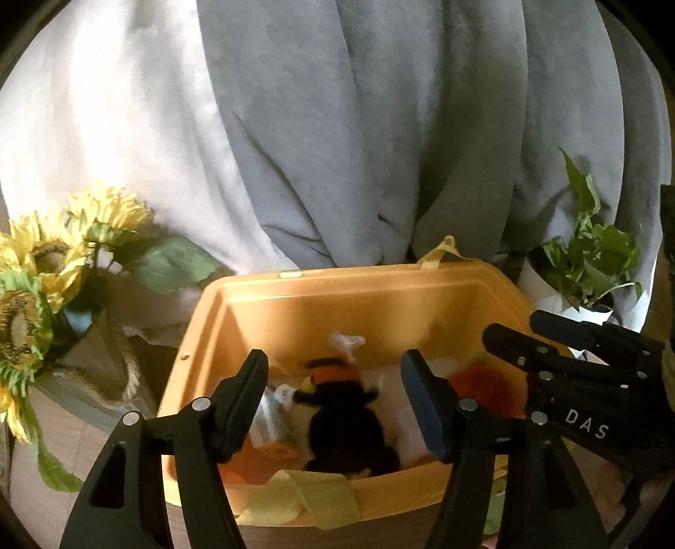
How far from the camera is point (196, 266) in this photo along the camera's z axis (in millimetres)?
233

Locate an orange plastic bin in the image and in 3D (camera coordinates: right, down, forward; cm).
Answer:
(320, 304), at (-1.3, 1.6, 23.5)

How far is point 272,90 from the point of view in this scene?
170mm

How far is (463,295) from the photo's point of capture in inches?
9.88

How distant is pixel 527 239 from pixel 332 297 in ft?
1.093

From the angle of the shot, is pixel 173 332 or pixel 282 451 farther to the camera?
pixel 173 332

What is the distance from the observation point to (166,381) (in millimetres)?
282

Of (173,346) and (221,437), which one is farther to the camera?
(173,346)

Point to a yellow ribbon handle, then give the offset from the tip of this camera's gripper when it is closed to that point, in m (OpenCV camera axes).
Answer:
[312,498], offset (-0.008, 0.047, -0.055)

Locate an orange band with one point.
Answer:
(335, 373)

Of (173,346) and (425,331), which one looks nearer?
(425,331)

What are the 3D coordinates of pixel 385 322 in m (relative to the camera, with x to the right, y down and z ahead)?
(0.051, 0.035, 0.254)

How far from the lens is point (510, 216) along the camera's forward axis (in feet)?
1.042

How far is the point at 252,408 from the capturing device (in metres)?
0.088

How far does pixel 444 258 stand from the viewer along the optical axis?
0.240 metres

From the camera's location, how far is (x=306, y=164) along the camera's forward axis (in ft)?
0.719

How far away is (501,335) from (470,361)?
16.3 centimetres

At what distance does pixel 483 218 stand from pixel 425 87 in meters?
0.157

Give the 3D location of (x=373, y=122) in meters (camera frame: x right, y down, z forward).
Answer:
(0.037, -0.153, 0.205)

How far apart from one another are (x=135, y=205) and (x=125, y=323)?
0.713 feet
